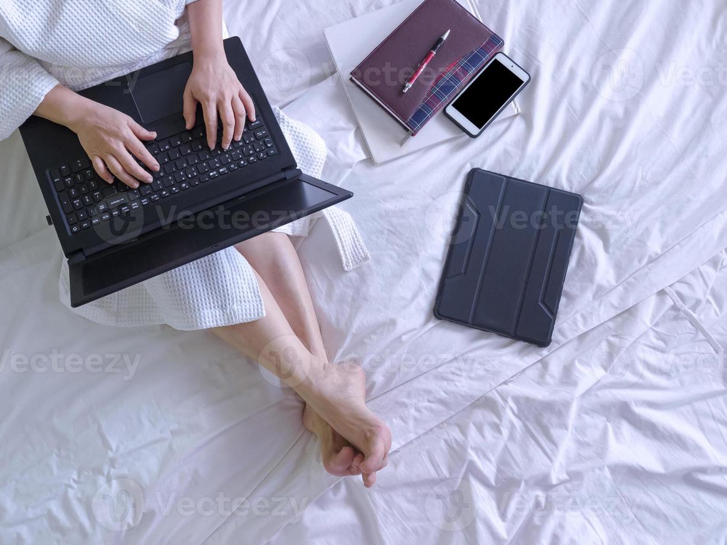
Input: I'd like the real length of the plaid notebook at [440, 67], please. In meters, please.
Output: about 0.23 m
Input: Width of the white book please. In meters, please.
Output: about 0.25 m
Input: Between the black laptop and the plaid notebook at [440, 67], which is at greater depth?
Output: the plaid notebook
